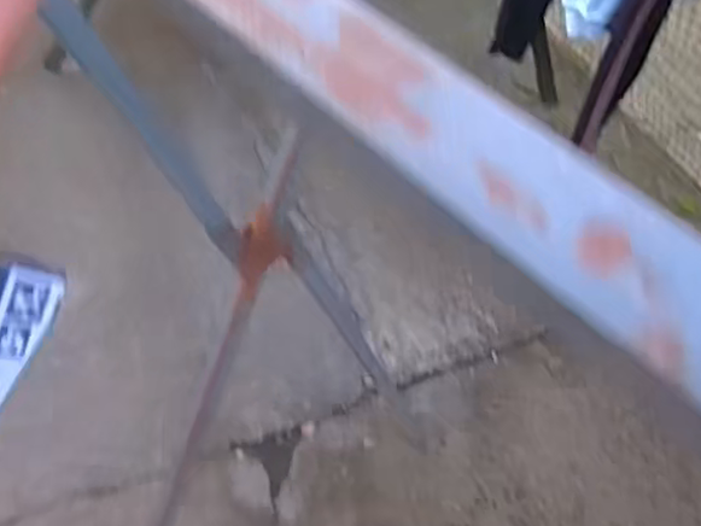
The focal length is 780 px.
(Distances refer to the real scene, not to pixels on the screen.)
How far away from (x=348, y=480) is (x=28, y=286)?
133.3 cm

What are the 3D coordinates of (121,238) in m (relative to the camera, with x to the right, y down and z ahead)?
(-0.555, -0.060, 1.880)

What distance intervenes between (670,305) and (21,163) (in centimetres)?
222.8

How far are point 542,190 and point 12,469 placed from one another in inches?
62.41

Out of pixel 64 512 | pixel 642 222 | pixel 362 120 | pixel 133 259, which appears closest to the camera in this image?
pixel 642 222

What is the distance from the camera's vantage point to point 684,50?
6.841 ft

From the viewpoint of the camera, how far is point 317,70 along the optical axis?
0.567ft

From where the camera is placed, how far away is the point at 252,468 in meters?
1.544

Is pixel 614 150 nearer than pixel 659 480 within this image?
No

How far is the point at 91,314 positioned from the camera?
5.555ft

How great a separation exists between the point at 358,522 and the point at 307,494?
11.4cm

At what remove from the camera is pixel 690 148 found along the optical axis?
2.186m

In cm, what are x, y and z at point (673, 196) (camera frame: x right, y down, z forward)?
(86.2, -17.9, 211.6)

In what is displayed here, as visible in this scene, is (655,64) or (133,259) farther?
(655,64)

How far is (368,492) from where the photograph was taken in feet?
5.071

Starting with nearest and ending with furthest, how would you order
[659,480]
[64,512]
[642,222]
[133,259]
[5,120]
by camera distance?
[642,222] < [64,512] < [659,480] < [133,259] < [5,120]

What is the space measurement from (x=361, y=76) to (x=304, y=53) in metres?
0.015

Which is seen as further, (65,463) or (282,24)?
(65,463)

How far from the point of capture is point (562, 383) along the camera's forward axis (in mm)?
1724

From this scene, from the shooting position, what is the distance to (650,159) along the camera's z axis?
2.253 metres

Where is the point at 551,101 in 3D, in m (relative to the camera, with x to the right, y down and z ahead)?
(0.570, -0.456, 2.236)

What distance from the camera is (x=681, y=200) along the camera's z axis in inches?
83.32

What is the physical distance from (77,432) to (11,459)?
0.139m
